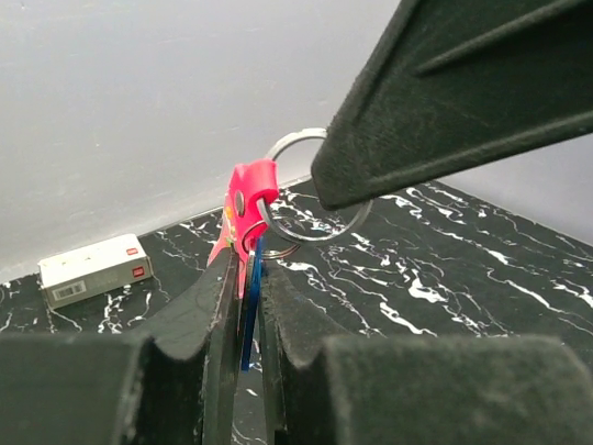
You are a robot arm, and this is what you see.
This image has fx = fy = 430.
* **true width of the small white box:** 57 millimetres
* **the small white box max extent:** 110 millimetres
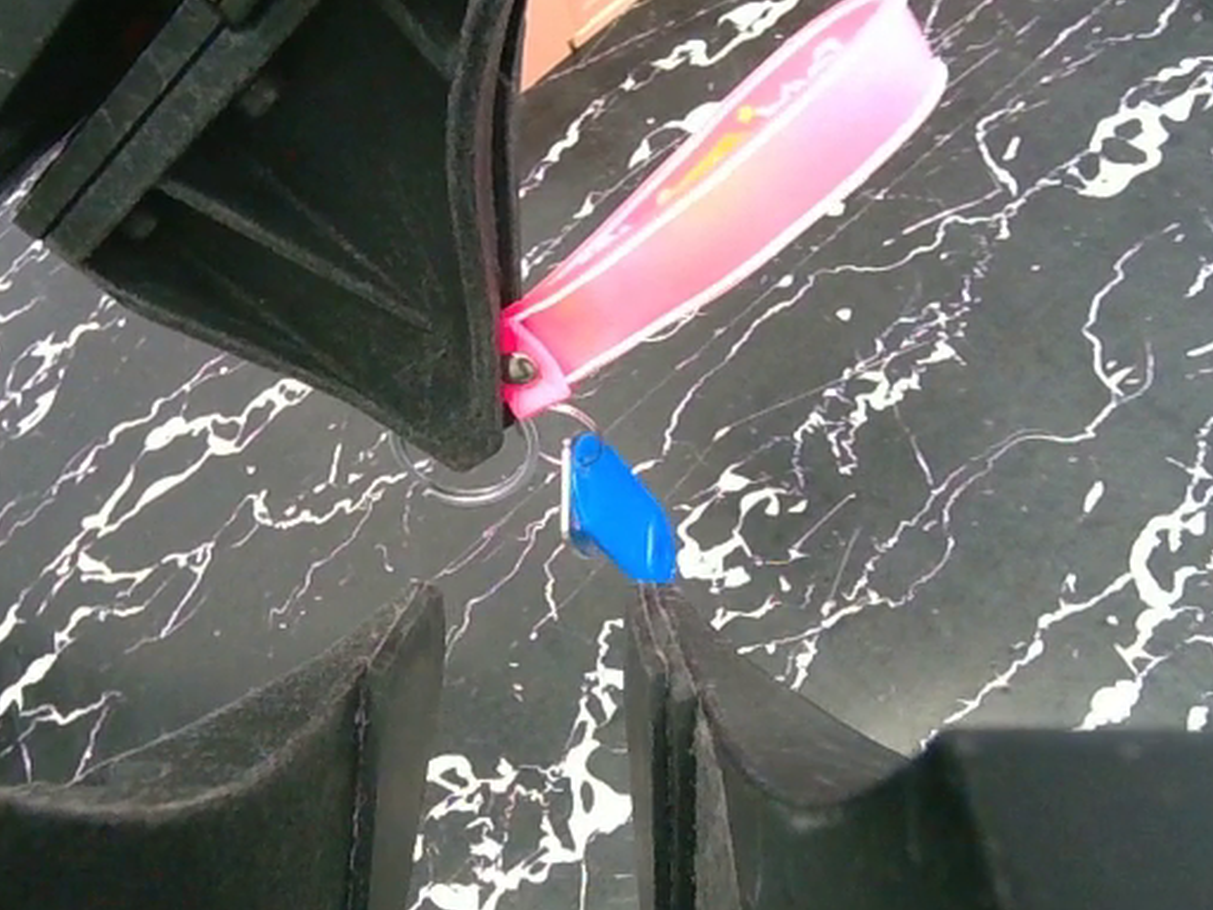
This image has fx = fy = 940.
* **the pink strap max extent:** 92 millimetres
